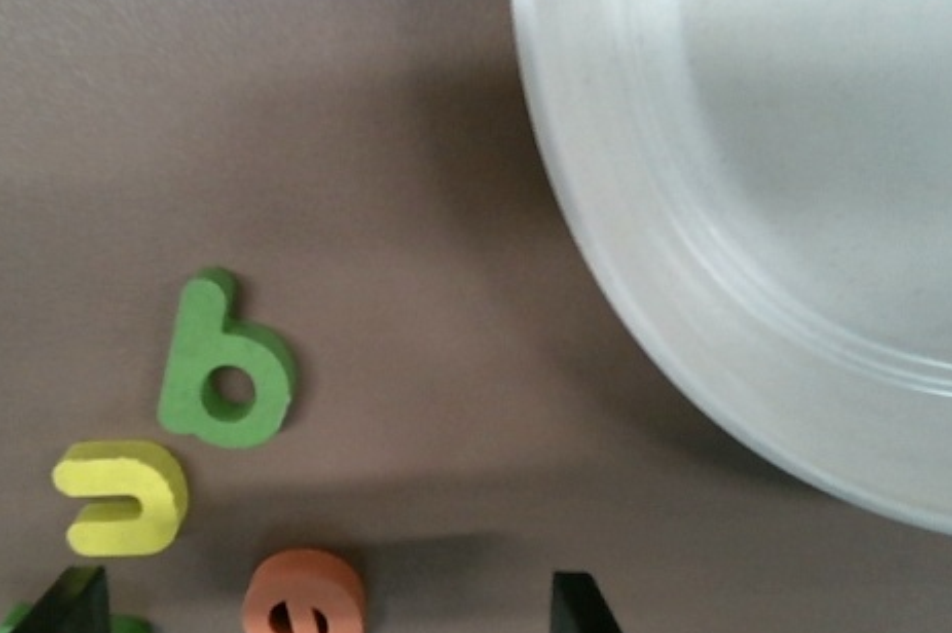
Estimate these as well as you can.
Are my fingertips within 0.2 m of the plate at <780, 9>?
yes
